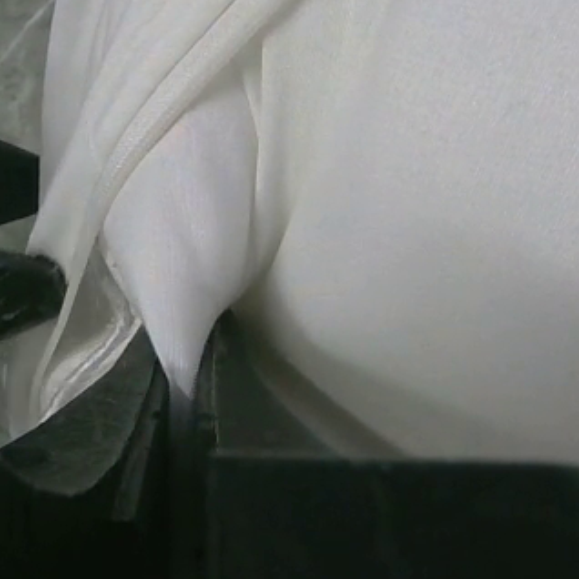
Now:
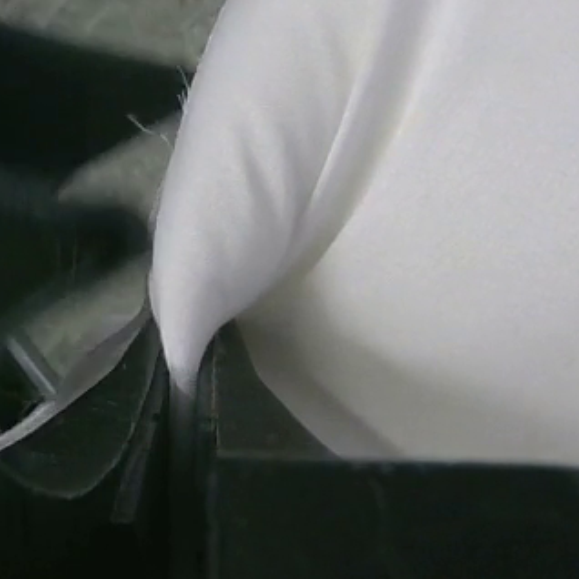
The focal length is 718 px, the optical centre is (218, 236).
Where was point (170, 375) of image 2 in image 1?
on the gripper
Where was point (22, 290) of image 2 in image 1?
moved
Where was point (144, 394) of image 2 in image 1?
on the gripper
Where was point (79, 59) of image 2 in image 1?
moved
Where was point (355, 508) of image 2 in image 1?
on the gripper
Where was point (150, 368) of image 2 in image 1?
on the gripper
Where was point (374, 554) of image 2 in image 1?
on the gripper
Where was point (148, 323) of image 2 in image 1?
on the gripper
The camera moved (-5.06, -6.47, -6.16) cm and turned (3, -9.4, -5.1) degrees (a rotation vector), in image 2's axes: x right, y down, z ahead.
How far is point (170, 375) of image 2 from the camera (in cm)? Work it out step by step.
In image 1: it moves with the camera, so can't triangulate
Depth: about 10.5 cm
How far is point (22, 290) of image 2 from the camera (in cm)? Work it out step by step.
In image 1: it moved, so can't triangulate
Depth: about 13.5 cm
